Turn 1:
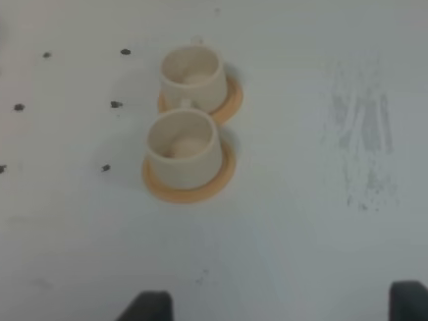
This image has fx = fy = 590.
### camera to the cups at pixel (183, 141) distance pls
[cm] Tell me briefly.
It's about 47.4 cm away.

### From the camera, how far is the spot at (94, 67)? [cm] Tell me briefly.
Close to 57.3 cm.

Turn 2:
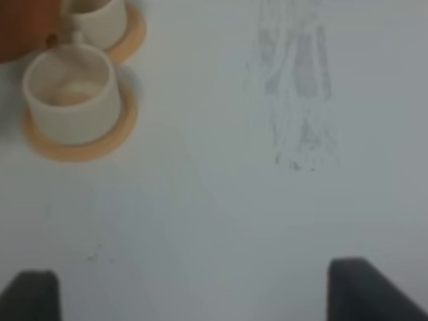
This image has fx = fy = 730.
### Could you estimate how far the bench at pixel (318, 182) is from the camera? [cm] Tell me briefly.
Its depth is about 42.9 cm.

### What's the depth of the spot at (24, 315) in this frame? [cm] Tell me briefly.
I'd estimate 9.9 cm.

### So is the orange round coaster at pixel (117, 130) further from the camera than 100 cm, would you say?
No

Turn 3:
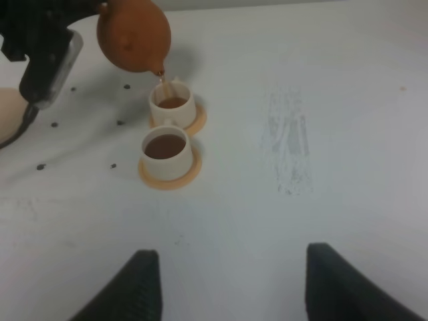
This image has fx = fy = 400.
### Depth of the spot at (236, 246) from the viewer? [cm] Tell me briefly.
Depth: 39.4 cm.

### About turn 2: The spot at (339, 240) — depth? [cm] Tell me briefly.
40.6 cm, roughly.

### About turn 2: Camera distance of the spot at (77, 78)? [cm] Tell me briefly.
Depth: 46.2 cm.

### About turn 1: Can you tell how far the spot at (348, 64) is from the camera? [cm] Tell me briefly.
Maybe 52.7 cm.

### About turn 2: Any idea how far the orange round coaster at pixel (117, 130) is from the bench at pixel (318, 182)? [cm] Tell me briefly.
Straight line: 12.6 cm.

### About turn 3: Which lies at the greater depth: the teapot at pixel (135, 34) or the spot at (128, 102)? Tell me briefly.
The spot at (128, 102) is the farther one.

